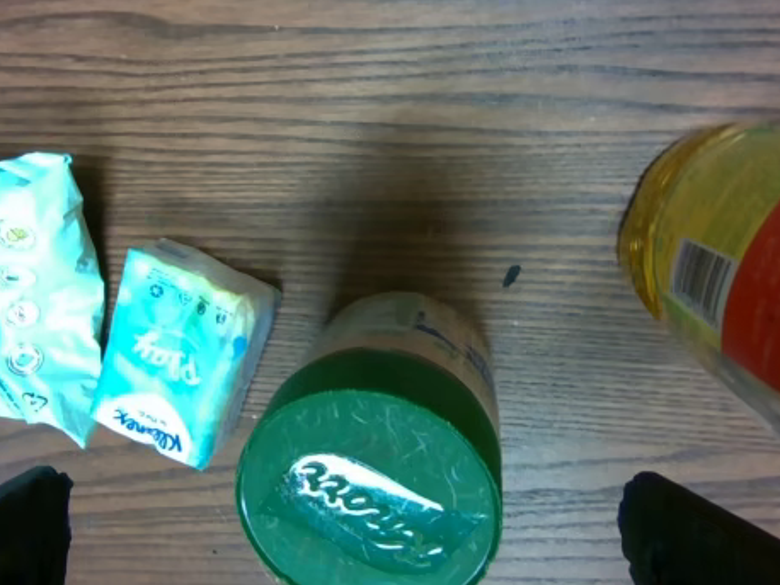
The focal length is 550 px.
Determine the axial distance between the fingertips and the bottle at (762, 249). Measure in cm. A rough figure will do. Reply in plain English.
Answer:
3 centimetres more.
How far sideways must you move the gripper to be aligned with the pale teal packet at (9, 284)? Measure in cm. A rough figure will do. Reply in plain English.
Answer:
13 centimetres to the left, approximately.
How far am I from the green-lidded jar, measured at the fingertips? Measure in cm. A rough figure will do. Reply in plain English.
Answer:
Distance is 3 centimetres.
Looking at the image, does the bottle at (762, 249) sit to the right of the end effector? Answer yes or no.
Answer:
yes
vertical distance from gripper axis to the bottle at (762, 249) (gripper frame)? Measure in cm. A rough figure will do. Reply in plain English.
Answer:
Move 4 centimetres up.
